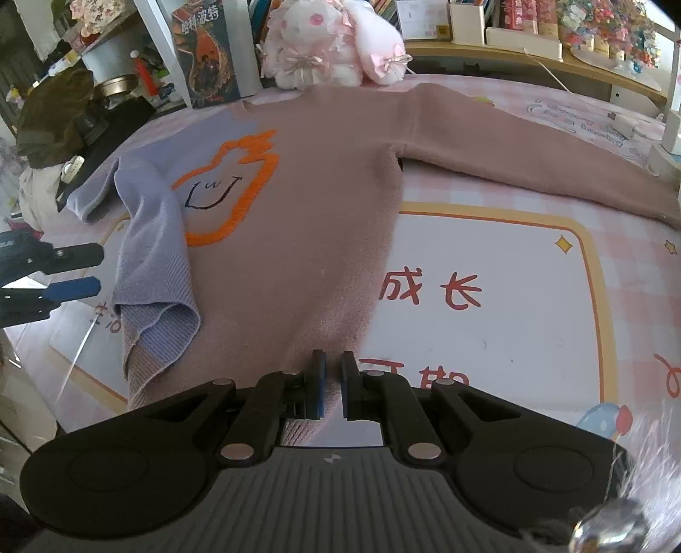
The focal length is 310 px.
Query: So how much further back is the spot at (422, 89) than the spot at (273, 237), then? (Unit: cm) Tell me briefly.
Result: 7 centimeters behind.
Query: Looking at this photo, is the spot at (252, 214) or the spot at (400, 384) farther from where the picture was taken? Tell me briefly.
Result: The spot at (252, 214) is deeper.
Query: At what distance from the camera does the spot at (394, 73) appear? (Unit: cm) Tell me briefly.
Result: Maybe 35 centimeters.
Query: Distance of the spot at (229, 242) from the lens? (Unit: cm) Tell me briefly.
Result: Around 24 centimeters.
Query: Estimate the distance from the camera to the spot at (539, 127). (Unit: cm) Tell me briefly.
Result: Looks like 24 centimeters.
